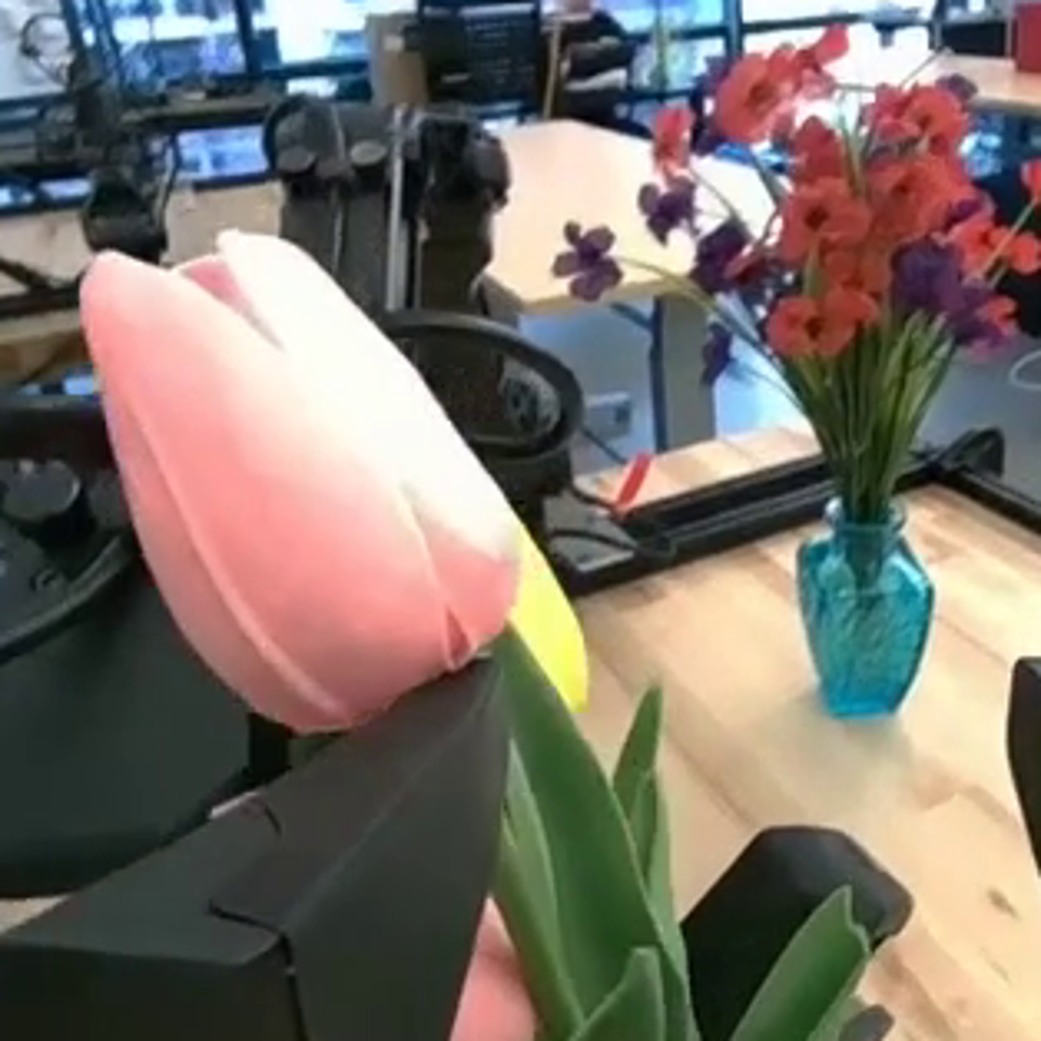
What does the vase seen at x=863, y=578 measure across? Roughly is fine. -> 75 mm
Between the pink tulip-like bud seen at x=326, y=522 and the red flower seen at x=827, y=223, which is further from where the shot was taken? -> the red flower
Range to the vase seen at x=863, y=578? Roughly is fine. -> 603 mm
